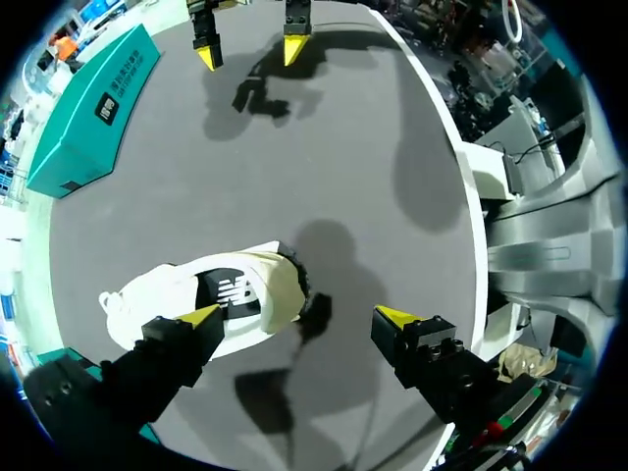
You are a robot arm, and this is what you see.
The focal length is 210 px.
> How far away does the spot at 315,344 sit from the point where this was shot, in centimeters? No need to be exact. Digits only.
23
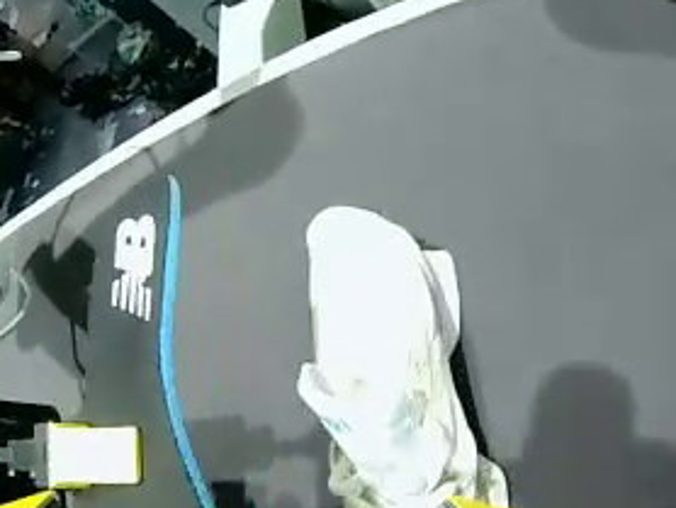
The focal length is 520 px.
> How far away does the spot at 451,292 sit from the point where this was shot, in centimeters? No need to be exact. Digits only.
38
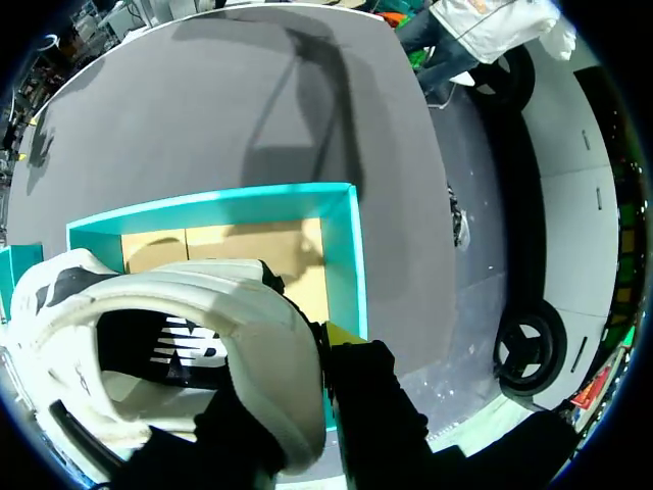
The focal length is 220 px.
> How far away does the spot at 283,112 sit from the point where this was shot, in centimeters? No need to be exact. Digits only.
32
